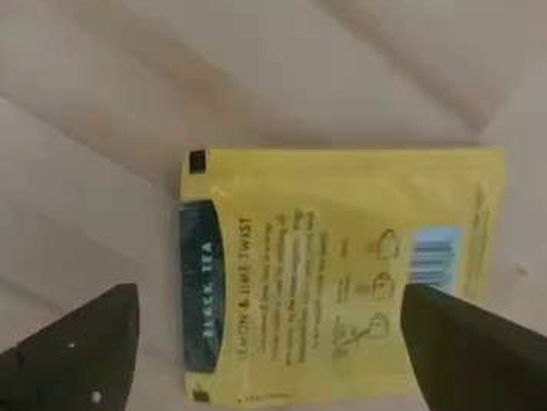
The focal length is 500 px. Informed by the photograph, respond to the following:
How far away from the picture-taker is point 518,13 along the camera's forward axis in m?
0.117

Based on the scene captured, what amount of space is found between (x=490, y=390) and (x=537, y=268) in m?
0.070

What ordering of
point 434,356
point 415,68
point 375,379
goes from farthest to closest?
point 375,379 > point 415,68 > point 434,356

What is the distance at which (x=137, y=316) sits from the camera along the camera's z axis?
0.100 meters

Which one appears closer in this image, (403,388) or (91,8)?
(91,8)

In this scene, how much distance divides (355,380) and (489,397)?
60 mm

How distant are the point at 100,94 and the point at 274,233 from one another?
0.048 metres

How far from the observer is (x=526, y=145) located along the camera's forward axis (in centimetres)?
12.7

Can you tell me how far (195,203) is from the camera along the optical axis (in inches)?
4.29

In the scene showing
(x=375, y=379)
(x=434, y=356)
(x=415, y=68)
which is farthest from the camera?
(x=375, y=379)

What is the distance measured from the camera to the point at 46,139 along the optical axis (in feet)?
0.332

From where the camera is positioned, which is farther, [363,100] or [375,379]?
[375,379]

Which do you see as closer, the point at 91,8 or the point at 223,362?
the point at 91,8

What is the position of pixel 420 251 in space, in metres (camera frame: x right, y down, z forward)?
(0.036, 0.012, 0.129)

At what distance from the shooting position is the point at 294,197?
0.372 feet

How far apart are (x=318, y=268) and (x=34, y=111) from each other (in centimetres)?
7.3

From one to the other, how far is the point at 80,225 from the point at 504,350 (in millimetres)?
85

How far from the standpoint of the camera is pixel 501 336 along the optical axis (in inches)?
3.20

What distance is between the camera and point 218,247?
0.113 m

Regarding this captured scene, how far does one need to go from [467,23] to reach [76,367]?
0.346ft

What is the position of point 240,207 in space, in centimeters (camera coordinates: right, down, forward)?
(-0.8, 0.0, 11.1)

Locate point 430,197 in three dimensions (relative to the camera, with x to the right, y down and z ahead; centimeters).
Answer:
(3.7, -0.2, 12.3)

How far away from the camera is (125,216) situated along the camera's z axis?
0.110 metres
